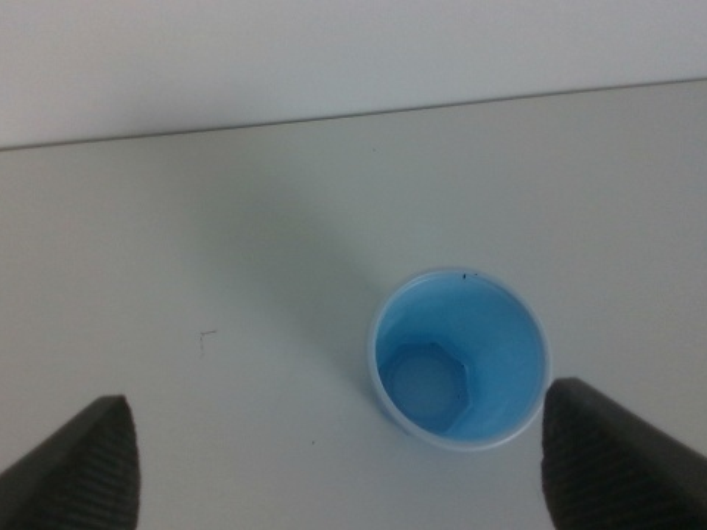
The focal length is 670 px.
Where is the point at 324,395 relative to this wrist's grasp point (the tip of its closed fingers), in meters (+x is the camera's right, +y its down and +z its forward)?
(-0.014, 0.036, 0.214)

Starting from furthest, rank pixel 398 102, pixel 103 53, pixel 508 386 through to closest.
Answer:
pixel 398 102, pixel 103 53, pixel 508 386

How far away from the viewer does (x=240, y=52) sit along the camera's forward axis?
0.335 m

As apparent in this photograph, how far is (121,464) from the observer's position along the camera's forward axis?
0.107m

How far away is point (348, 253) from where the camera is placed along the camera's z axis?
36.3cm

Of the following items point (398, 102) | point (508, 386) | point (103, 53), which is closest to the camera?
point (508, 386)

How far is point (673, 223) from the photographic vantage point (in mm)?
389

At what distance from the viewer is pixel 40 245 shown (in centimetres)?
35.1

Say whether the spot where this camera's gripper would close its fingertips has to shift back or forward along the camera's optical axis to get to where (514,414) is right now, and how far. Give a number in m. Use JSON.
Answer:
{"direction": "forward", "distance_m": 0.148}

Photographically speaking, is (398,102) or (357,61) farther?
(398,102)

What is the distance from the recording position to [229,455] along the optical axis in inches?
12.49

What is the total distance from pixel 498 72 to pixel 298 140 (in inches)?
4.81

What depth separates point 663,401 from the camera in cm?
34.8

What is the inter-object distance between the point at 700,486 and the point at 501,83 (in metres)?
0.349

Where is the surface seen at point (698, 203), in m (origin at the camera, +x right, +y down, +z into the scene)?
(0.200, -0.035, 0.396)

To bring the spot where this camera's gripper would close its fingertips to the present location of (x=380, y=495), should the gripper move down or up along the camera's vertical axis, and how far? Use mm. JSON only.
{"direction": "down", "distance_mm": 80}

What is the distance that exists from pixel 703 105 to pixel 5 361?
428 mm

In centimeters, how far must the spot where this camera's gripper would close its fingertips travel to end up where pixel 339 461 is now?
21.2

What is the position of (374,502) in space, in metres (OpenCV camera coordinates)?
(0.010, 0.112, 0.314)

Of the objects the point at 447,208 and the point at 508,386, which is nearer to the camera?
the point at 508,386

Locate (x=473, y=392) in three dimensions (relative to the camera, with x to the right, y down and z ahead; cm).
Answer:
(5.8, 6.2, 32.7)

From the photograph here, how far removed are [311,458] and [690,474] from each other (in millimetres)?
252

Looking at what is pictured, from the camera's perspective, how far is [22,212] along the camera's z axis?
0.357 meters

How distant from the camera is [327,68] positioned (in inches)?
14.11

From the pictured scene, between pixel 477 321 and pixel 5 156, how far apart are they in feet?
0.900

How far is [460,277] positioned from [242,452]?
136 mm

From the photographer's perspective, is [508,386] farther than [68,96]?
No
